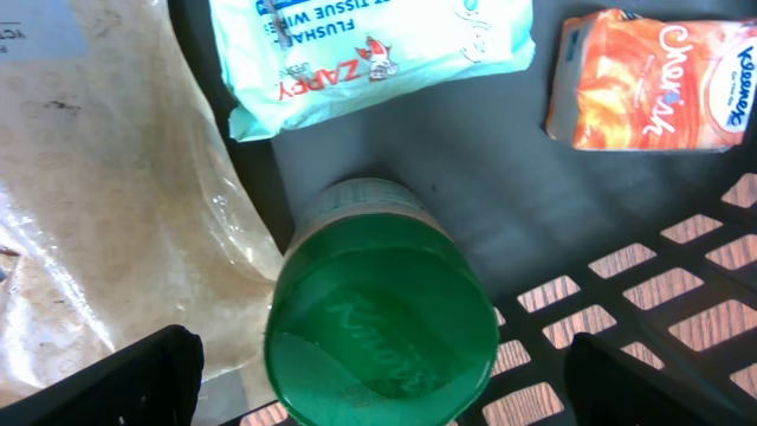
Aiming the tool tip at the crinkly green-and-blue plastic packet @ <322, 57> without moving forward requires two centimetres to the left and six centimetres up.
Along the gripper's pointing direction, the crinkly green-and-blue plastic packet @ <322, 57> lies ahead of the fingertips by eight centimetres.
